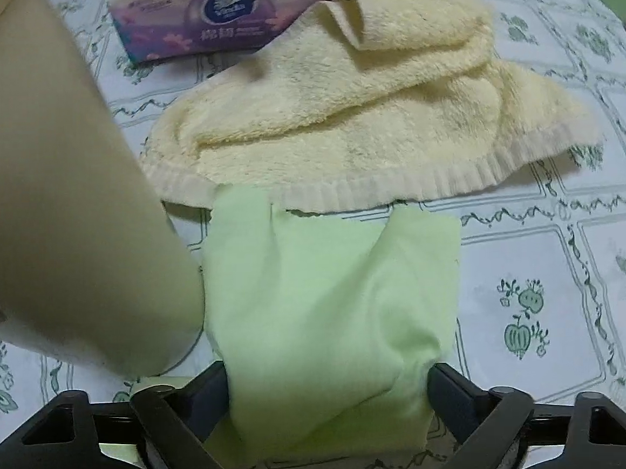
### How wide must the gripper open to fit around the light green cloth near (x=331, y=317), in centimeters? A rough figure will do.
About 9 cm.

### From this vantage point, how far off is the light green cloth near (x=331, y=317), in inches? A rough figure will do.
Its depth is about 6 in.

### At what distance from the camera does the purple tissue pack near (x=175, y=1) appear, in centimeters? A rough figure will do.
About 16 cm from the camera.

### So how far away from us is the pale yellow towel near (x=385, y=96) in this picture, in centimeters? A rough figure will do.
It's roughly 18 cm from the lens.

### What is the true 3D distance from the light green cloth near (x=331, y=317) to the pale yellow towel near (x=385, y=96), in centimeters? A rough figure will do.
11 cm

